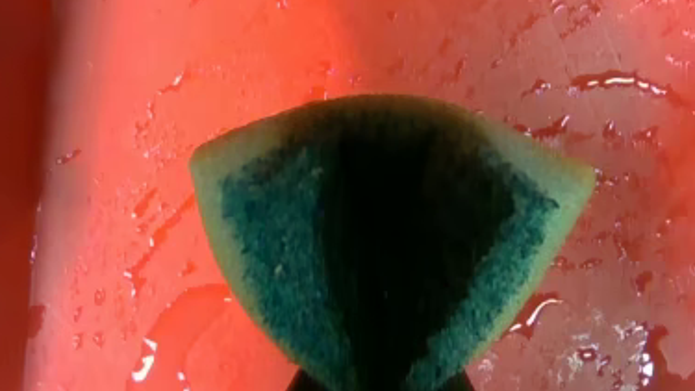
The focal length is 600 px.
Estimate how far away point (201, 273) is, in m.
0.14
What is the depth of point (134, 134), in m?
0.13
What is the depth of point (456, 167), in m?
0.08
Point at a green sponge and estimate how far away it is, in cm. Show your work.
Pixel: (390, 210)
Endpoints: (260, 325), (480, 119)
Span in the image = sqrt((480 - 260)^2 + (325 - 119)^2) = 301 px
Actual span: about 4.0 cm
Depth = focal length * actual span / span in the image = 600 * 4.0 / 301 = 8.0 cm
